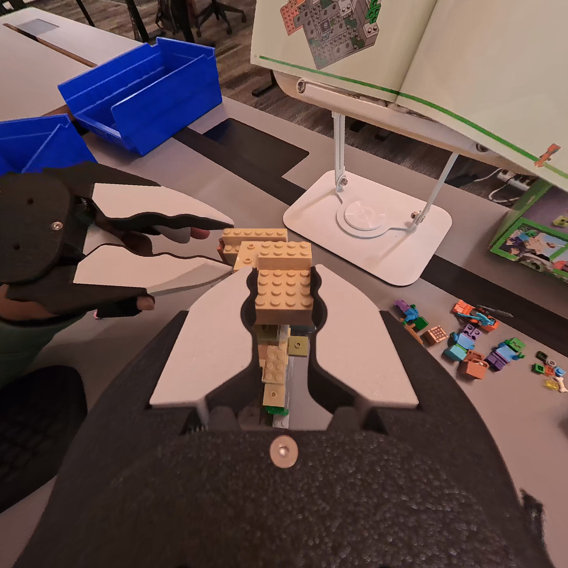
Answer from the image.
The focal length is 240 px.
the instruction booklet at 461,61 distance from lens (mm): 159
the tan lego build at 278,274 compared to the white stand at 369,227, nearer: tan lego build
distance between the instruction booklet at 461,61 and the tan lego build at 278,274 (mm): 188
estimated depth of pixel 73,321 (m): 0.222
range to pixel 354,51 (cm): 21.6
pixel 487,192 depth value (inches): 51.9
